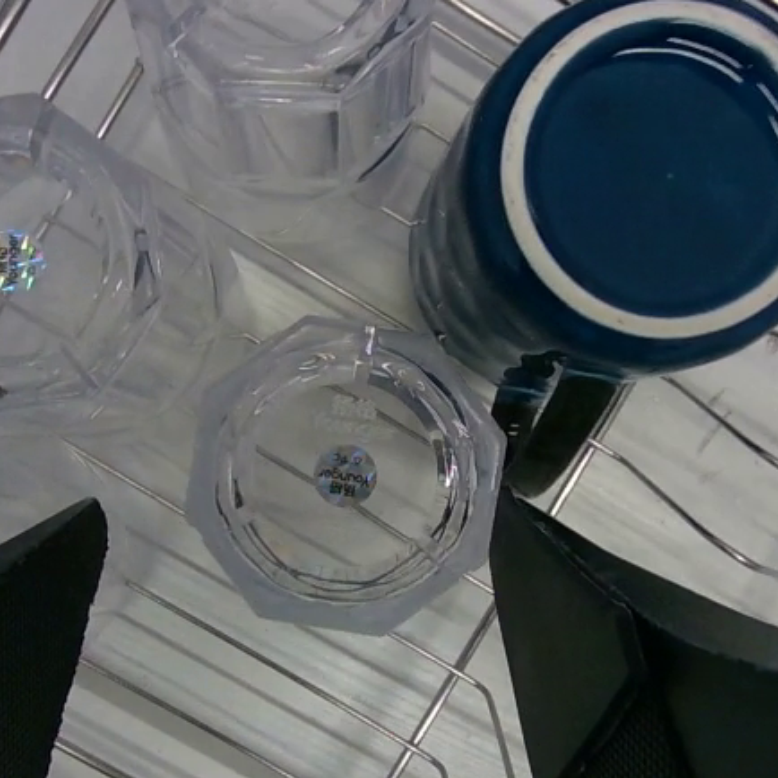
Query: Were the photo reflected across its horizontal midline, where would the rack @ (232, 744) end up, right or left?
Result: Left.
Query: Which direction, left or right, would a camera pan that heads away from the dark blue mug?
Result: Left.
Query: Does a leftward nudge carry the dark blue mug toward the centre or away from the centre of the image?
Result: Toward the centre.
Query: For someone facing the lens head-on, which arm, left or right, would have to reach across their body to touch the rack @ (232, 744)?
Result: Left.
